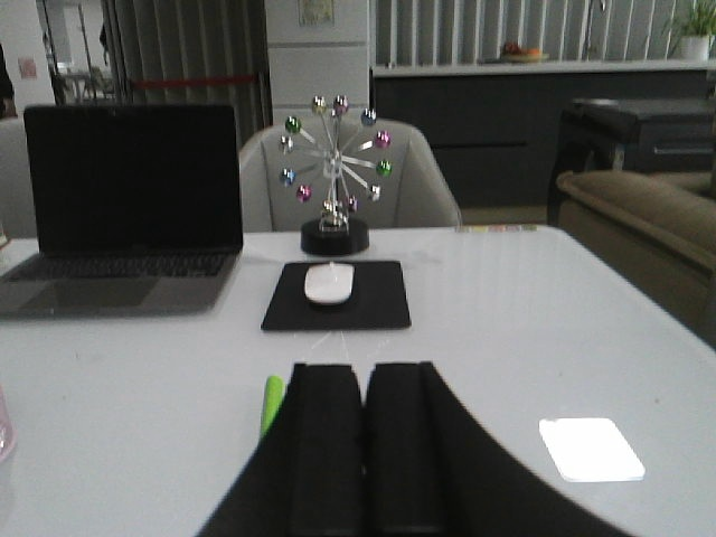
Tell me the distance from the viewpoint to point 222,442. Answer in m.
0.424 m or so.
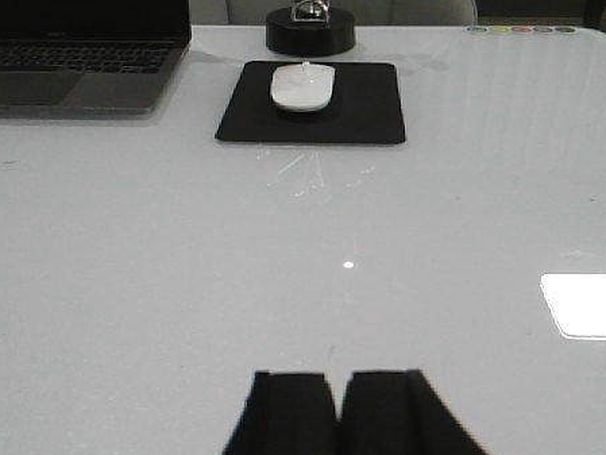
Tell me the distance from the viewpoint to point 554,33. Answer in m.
0.826 m or so.
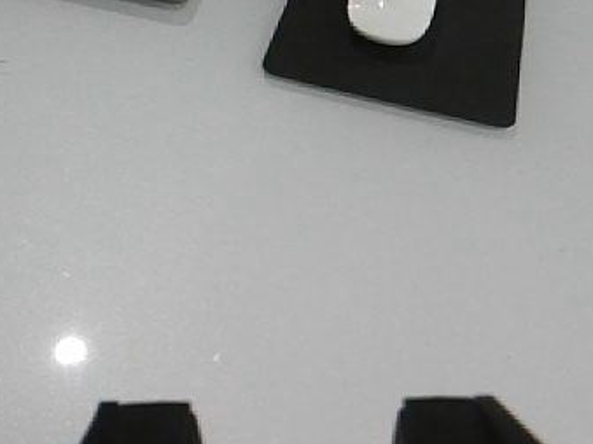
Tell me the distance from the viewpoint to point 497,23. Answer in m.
0.613 m or so.
